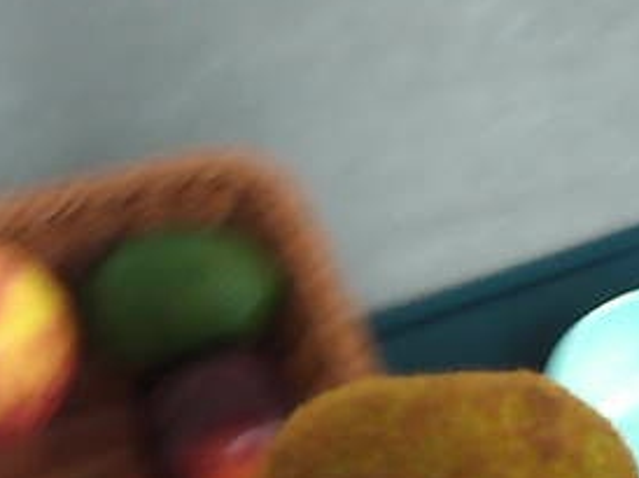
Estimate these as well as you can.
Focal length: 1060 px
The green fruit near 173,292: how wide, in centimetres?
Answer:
about 4.7cm
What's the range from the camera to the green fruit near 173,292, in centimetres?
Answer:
about 39.8cm
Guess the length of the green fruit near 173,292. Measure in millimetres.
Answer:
about 76mm
